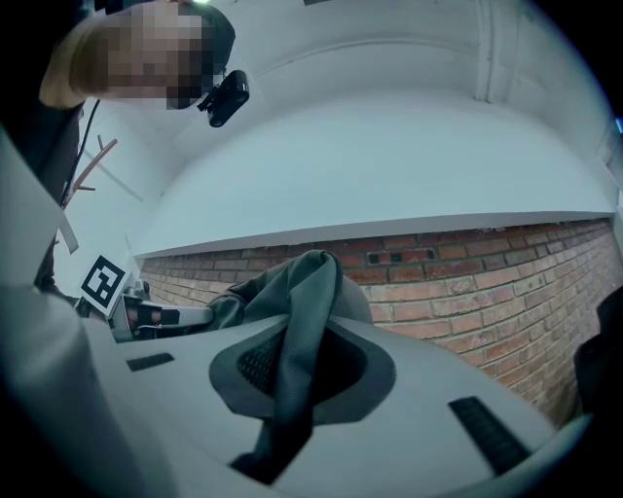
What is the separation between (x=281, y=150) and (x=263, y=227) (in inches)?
20.81

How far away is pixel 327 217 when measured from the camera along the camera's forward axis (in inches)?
16.73

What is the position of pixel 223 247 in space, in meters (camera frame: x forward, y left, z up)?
(0.620, 0.388, -0.010)

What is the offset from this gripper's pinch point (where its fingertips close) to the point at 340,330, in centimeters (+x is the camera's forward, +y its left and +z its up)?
(-2.7, -2.6, 0.3)

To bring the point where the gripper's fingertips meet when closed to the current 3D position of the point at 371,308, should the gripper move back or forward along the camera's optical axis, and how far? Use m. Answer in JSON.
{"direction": "forward", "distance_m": 0.291}

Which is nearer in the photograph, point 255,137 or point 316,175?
point 316,175

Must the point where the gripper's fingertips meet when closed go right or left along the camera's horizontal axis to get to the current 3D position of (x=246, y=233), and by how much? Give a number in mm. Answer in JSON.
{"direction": "left", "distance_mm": 215}

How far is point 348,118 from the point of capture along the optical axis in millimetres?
712

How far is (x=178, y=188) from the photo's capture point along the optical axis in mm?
1274

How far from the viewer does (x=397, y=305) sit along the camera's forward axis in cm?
37.5

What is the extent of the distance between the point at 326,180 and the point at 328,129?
1.514 feet

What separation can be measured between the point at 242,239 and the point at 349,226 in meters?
0.39

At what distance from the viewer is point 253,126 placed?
4.111 ft

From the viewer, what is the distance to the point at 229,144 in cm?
123.1

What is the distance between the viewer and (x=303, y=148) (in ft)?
2.21

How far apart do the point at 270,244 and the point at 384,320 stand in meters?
0.47

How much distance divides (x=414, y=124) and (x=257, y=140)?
1048mm

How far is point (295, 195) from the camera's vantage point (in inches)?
20.45

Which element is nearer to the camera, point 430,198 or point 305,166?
point 430,198

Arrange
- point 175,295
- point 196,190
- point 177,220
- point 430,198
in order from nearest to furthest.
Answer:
1. point 430,198
2. point 175,295
3. point 177,220
4. point 196,190

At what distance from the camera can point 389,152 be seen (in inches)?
18.76

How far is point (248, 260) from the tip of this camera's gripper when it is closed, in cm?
58.8

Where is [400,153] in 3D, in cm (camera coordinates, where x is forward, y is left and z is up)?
(45.8, -35.5, 35.5)

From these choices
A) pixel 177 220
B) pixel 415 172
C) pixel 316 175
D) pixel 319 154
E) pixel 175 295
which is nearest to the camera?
pixel 415 172

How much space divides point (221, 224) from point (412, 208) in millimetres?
717

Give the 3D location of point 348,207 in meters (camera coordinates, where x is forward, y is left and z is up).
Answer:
(0.417, -0.119, 0.111)

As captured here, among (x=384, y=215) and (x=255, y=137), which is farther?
(x=255, y=137)
